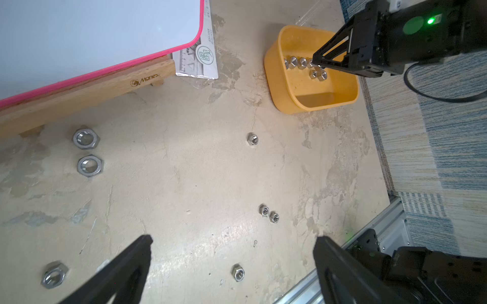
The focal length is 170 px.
[INFO] up-down alignment to the end nut at <237, 272>, tool frame: down by 8.3 inches
[INFO] the wooden stand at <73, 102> lateral side vs the fingertips: left
[INFO] gripper approach offset of the wooden stand: 4.4 inches
[INFO] Up/down to aim the fingers at the wooden stand (camera frame): up
[INFO] sensor-to-end nut at <237, 272> distance: 11.1 inches
